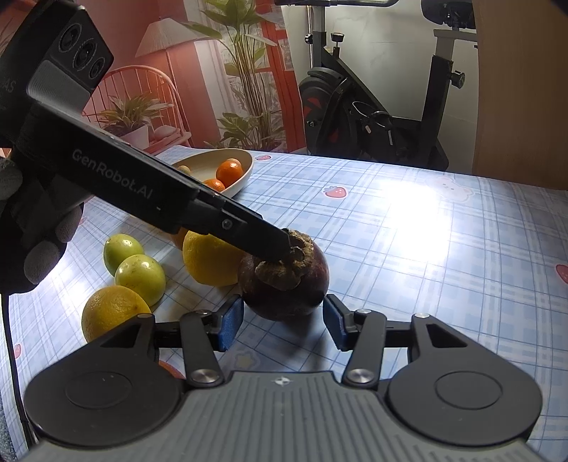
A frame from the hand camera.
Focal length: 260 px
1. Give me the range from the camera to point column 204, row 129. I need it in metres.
~0.945 metres
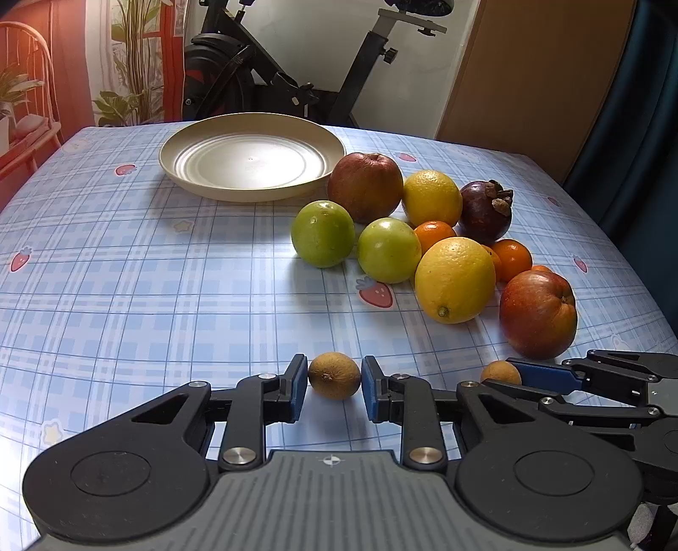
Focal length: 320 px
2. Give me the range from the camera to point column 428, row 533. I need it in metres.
~0.038 metres
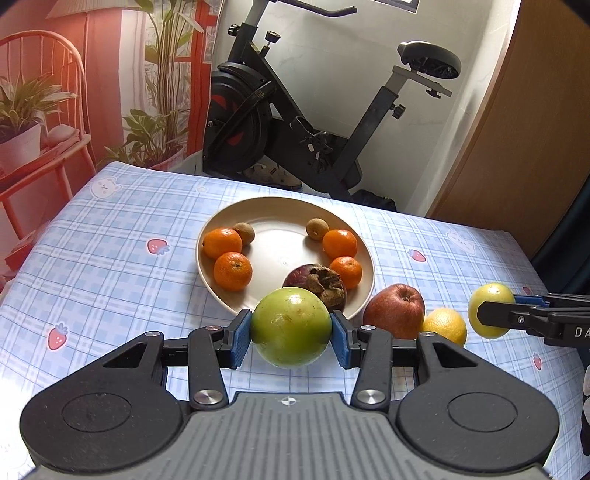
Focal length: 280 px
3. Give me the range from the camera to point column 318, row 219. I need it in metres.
~0.337 metres
